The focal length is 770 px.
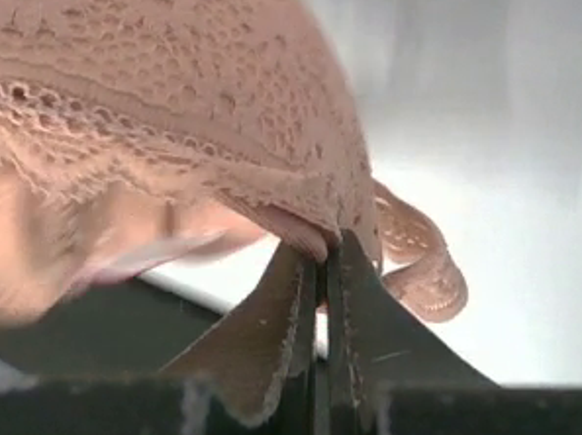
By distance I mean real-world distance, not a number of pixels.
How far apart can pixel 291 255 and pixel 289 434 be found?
7.0 centimetres

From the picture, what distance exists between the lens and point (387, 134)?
268 mm

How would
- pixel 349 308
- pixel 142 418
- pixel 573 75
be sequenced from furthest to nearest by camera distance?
pixel 573 75 > pixel 349 308 > pixel 142 418

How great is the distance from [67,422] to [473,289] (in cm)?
26.0

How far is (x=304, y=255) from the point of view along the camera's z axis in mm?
124

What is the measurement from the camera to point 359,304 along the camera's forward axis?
10.2 centimetres

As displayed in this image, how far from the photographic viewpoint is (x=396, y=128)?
26.4 cm

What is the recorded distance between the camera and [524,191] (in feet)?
0.81

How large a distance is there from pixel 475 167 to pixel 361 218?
0.403 feet

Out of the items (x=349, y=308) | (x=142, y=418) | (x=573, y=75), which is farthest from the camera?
(x=573, y=75)

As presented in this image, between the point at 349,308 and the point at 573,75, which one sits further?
the point at 573,75

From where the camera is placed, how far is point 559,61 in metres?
0.22

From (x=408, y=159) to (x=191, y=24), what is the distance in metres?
0.16

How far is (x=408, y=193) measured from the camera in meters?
0.27

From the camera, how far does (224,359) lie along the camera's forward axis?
3.36 inches

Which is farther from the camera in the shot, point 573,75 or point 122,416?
point 573,75

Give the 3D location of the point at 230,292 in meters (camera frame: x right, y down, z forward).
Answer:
(-0.029, 0.034, 0.367)

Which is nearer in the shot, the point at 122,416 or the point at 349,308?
the point at 122,416

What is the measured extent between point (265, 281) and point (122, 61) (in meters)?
0.04

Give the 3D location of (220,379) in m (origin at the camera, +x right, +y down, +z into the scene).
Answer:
(-0.007, 0.016, 0.079)

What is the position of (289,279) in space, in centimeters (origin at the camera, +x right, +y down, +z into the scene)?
(-0.1, 0.9, 11.3)

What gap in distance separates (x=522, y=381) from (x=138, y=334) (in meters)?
0.21

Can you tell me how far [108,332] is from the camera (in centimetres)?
43.6
